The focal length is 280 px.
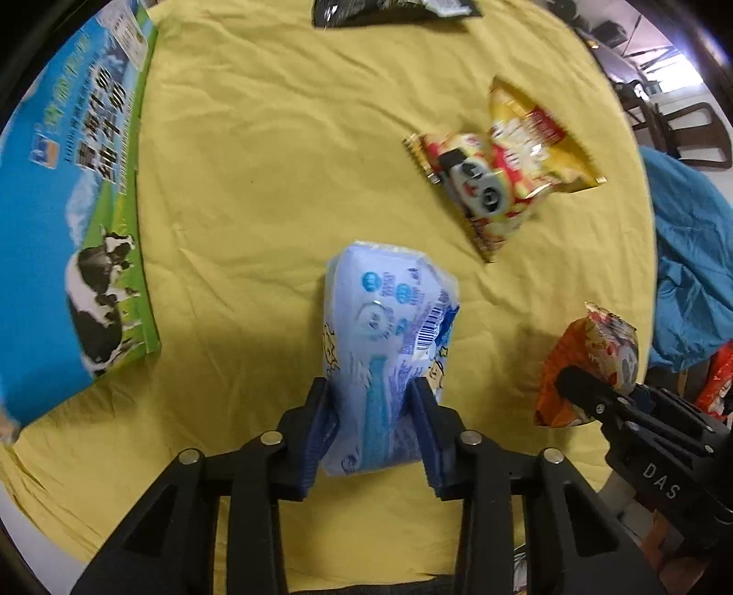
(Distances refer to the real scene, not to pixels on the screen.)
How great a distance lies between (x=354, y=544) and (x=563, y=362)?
0.19 m

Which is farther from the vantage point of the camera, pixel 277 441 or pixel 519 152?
pixel 519 152

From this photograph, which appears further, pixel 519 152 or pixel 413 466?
pixel 413 466

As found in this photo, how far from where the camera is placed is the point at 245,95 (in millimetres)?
102

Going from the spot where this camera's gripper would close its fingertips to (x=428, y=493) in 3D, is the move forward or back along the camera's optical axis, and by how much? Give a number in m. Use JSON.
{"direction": "forward", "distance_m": 0.024}

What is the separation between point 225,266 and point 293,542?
18.9 cm

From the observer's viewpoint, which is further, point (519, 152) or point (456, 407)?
point (456, 407)

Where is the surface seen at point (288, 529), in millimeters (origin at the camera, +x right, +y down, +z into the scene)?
(-54, 148, 140)

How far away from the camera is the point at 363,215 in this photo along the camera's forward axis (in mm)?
124

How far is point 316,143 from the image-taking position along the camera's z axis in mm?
115

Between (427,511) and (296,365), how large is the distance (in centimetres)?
14.2

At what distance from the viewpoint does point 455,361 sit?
0.467 ft

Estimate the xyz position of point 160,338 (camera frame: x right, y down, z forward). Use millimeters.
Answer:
(-105, 15, 112)

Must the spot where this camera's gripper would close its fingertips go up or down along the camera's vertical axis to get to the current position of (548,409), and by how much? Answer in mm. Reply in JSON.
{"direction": "down", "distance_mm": 24}

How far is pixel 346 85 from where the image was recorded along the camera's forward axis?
4.43 inches

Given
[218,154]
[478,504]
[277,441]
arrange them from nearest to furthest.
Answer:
[478,504] < [277,441] < [218,154]

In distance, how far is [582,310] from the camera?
0.15 meters

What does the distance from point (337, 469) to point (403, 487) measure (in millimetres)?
74

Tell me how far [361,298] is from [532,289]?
10.9 cm

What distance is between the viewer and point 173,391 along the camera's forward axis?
0.12m

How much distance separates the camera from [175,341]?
114 mm

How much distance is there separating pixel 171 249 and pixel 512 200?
166 mm

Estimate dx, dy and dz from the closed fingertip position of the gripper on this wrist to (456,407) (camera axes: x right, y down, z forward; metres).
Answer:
(0.050, 0.021, 0.016)

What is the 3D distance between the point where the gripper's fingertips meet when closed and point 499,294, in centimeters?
8.4

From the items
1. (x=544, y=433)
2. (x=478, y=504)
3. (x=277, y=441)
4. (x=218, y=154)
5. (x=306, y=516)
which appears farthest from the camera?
(x=544, y=433)

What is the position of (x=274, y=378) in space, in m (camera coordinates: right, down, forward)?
(-0.045, 0.033, 0.126)

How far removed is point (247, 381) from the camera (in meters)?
0.12
